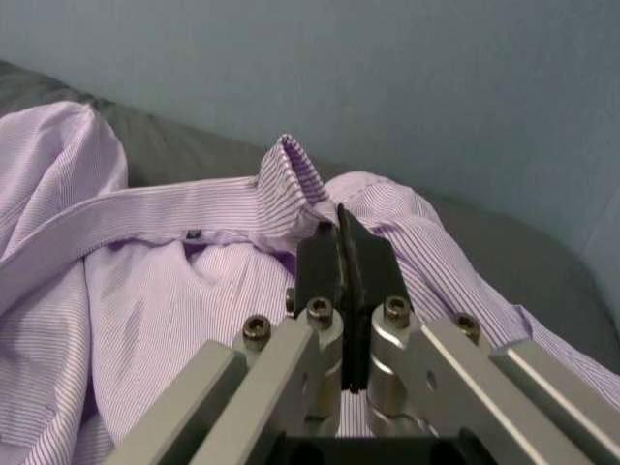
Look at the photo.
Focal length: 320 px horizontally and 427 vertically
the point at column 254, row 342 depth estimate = 0.087 m
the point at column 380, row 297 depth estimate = 0.100 m
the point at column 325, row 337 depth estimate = 0.091 m
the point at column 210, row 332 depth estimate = 0.227 m
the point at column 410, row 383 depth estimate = 0.085 m
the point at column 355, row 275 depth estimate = 0.110 m
